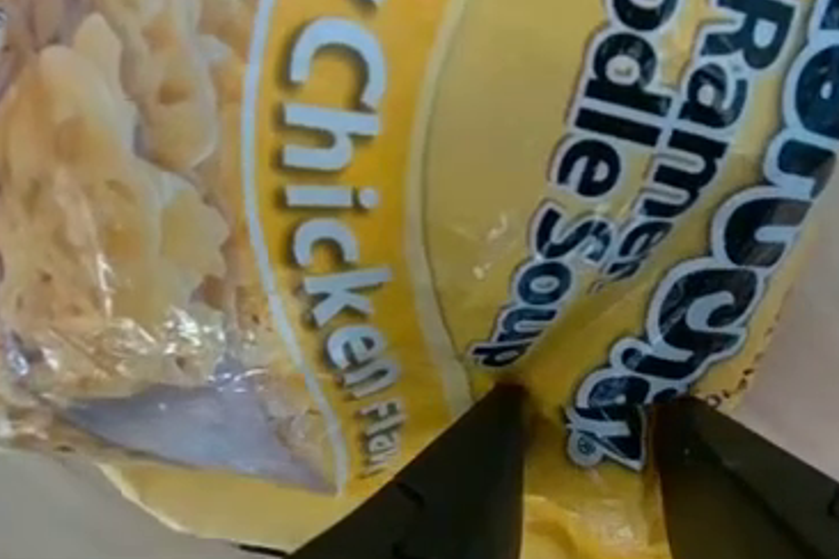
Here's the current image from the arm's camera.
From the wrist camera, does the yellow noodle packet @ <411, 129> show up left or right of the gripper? left
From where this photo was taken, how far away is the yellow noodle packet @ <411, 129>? 7.3 cm
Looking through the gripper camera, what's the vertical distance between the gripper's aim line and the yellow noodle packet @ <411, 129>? up by 4.5 cm
